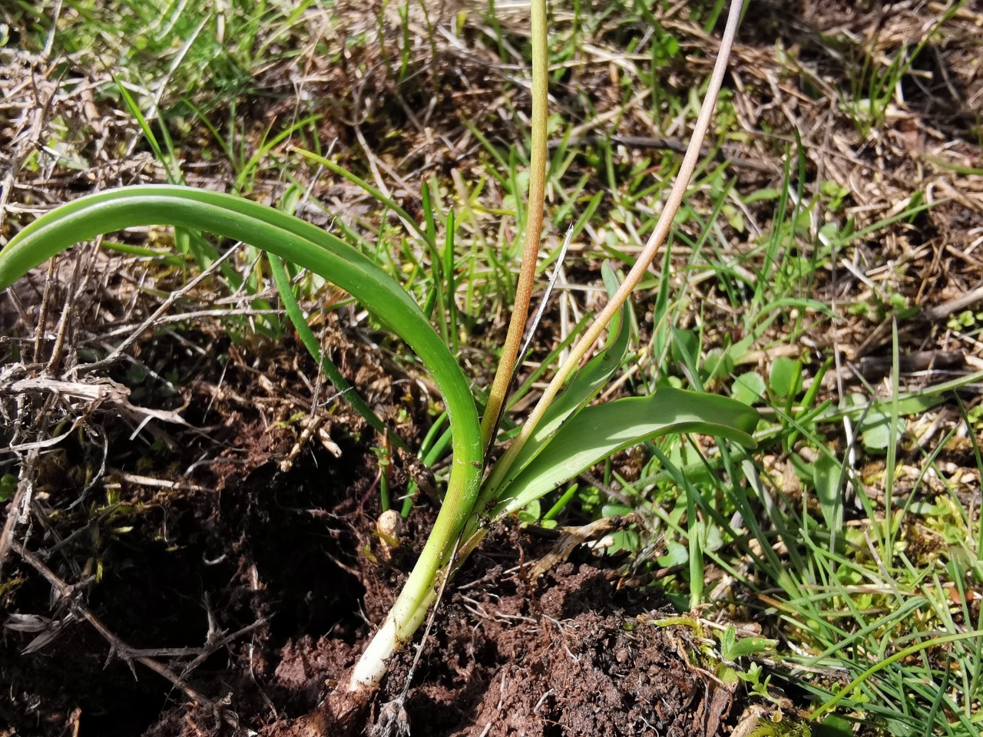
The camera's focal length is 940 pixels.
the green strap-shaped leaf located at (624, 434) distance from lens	10 in
